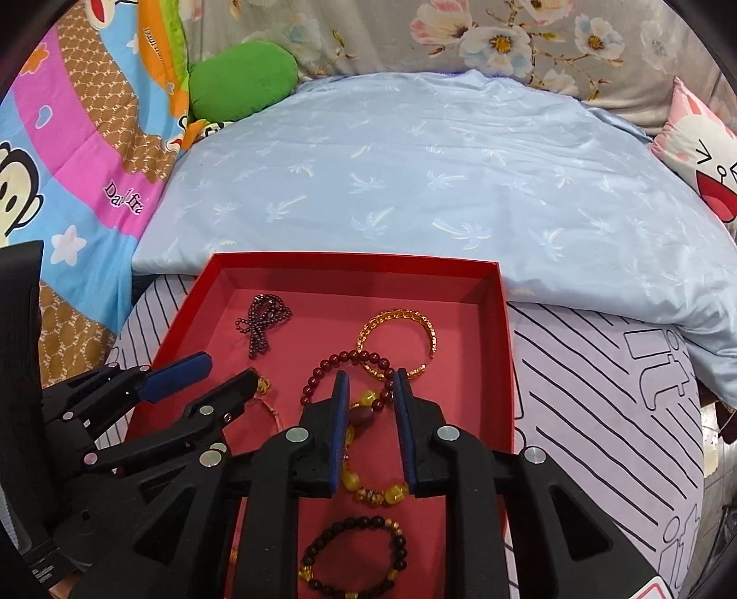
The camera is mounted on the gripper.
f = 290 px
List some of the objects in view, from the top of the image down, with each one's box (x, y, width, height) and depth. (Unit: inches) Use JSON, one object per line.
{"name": "light blue blanket", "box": [133, 71, 604, 335], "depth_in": 9.4}
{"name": "red box", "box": [129, 253, 385, 346], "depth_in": 9.4}
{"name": "black bead bracelet", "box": [235, 294, 57, 66], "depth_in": 9.1}
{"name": "gold bangle", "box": [356, 309, 81, 72], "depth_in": 8.6}
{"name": "dark red bead bracelet", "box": [300, 350, 95, 61], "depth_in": 7.7}

